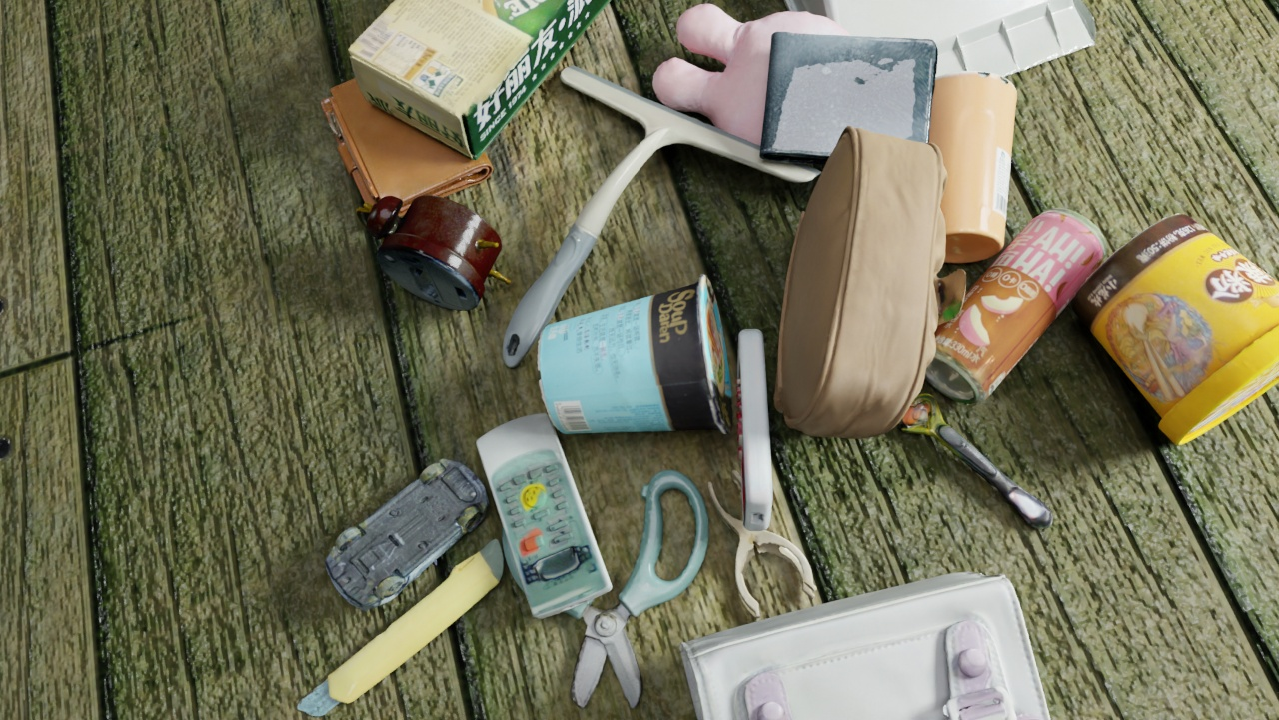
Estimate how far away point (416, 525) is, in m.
0.62
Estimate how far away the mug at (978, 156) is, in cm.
67.5
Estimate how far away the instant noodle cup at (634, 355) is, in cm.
63.6
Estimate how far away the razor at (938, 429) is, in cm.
63.1
